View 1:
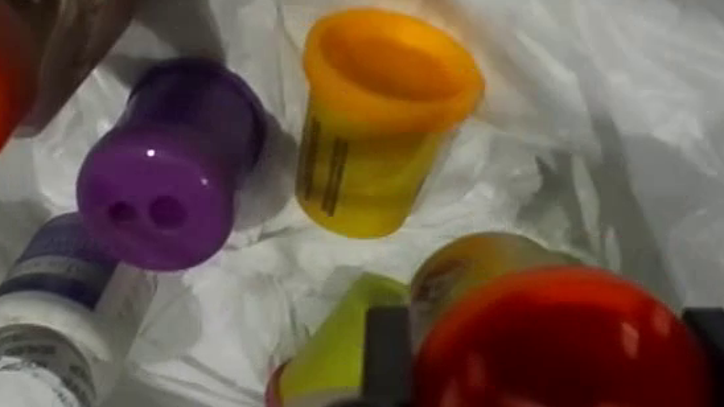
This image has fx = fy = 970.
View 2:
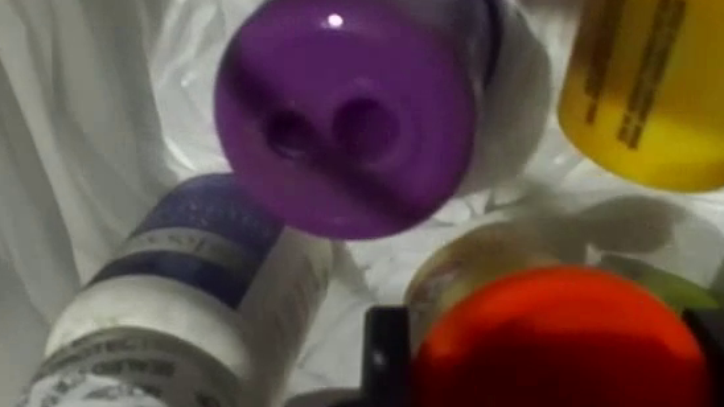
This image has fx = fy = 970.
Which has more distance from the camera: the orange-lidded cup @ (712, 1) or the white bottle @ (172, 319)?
The white bottle.
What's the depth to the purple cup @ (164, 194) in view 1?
0.271 meters.
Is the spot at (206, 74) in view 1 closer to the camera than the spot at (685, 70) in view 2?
No.
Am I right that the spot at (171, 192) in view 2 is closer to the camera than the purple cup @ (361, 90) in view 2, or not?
No.
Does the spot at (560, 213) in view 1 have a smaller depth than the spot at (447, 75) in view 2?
No.
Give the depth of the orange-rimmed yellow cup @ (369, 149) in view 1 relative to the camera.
0.269 meters.
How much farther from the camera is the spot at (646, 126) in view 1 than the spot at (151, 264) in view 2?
0.065 meters.
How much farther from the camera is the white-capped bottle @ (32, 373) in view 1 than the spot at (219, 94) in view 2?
0.110 meters.
